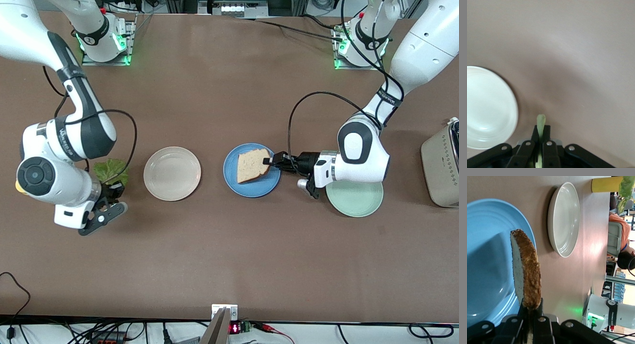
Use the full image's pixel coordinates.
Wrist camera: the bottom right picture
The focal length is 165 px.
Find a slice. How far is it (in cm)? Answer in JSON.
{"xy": [527, 273], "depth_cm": 13.2}
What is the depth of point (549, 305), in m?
0.453
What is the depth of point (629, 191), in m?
0.524
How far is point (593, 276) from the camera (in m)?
1.003
